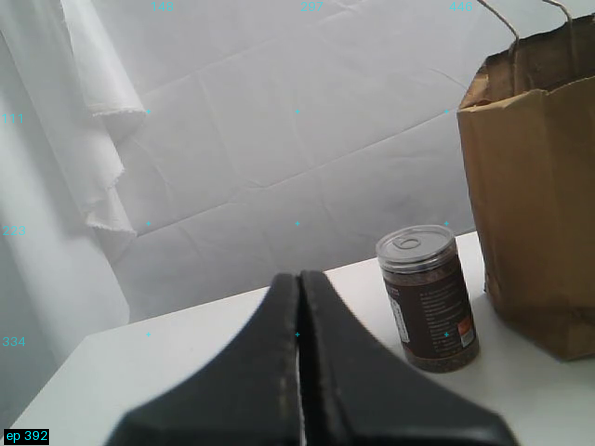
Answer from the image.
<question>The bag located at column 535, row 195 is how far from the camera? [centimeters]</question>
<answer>34.3 cm</answer>
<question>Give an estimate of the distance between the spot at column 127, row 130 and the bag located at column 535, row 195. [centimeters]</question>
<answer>67.5 cm</answer>
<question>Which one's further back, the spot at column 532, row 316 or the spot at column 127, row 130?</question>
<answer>the spot at column 127, row 130</answer>
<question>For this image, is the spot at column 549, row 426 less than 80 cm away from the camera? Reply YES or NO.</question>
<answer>YES</answer>
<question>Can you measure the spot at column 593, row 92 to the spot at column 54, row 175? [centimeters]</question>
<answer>77.8 cm</answer>
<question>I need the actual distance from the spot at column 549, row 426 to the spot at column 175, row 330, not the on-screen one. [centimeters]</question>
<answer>47.9 cm</answer>
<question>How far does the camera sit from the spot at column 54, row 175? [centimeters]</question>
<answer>78.7 cm</answer>
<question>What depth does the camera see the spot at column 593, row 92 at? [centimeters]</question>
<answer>29.4 cm</answer>
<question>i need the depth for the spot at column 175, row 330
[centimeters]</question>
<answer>65.9 cm</answer>
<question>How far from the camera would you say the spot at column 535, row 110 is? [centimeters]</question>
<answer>30.7 cm</answer>
